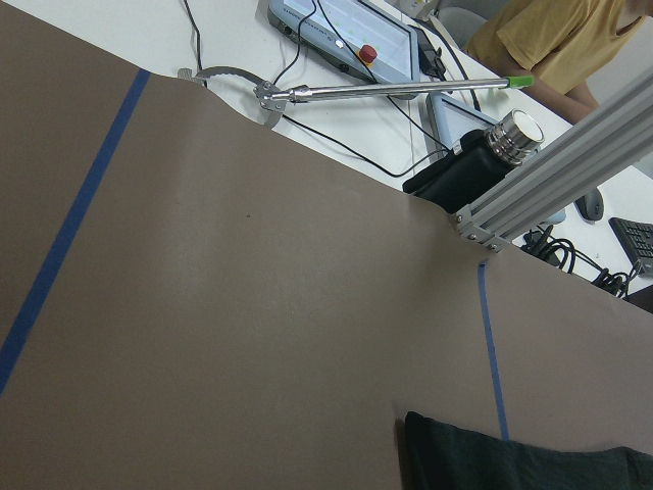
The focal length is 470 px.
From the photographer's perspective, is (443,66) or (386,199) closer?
(386,199)

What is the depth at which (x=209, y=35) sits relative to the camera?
67.5cm

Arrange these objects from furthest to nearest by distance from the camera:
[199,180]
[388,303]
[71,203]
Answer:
[388,303], [199,180], [71,203]

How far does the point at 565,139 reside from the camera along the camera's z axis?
0.453 metres

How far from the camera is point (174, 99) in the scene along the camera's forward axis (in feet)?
1.412

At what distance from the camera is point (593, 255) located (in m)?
0.945

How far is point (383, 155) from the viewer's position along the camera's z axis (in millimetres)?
747

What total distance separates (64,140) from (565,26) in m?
1.285

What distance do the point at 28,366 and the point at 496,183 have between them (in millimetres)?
470

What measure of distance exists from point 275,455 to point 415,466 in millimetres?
118

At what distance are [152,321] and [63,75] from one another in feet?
0.722

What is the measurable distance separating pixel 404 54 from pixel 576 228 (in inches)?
19.36

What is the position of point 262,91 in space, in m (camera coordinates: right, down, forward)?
(-0.086, -0.210, 0.637)

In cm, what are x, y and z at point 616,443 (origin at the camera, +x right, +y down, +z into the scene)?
(31.8, 21.5, 51.7)

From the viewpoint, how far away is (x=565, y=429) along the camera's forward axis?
48.5cm

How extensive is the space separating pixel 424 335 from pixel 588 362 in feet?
0.836

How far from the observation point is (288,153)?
1.552ft

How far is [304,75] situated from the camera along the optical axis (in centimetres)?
74.5

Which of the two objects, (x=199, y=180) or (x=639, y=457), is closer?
(x=199, y=180)

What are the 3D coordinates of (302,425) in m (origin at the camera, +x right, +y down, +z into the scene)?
(-0.018, 0.127, 0.340)

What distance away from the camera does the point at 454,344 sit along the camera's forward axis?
0.461m

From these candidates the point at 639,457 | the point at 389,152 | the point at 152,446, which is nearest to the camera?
the point at 152,446

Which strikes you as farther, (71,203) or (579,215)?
(579,215)
